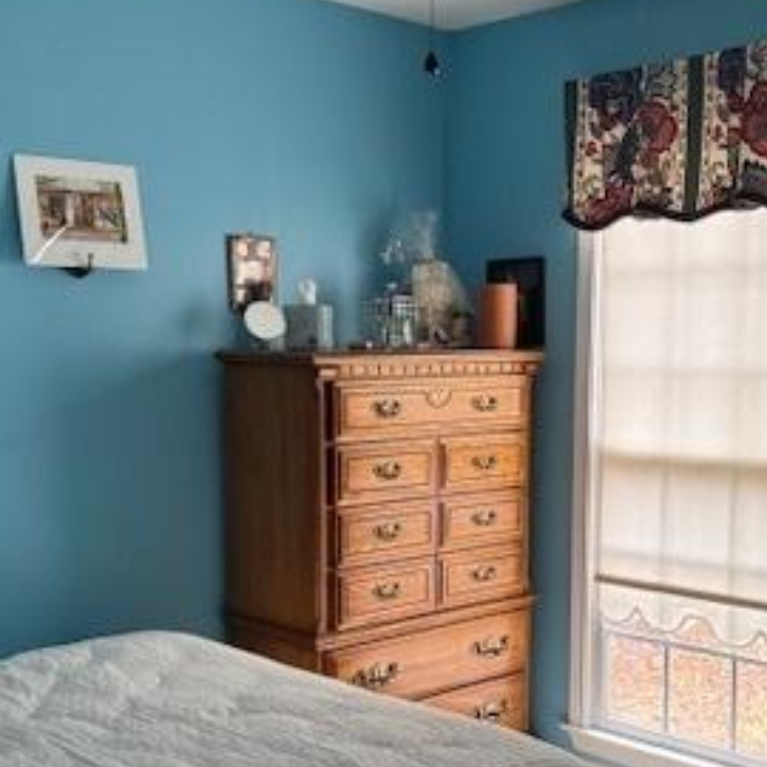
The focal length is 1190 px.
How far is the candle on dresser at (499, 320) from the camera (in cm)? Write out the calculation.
Endpoints: (500, 282), (498, 350)
Real size ≈ 22.7 cm
Apparent size = sqrt((500 - 498)^2 + (350 - 282)^2) = 68 px
Distance from the camera = focal length * real size / apparent size = 1190 * 22.7 / 68 = 397.2 cm
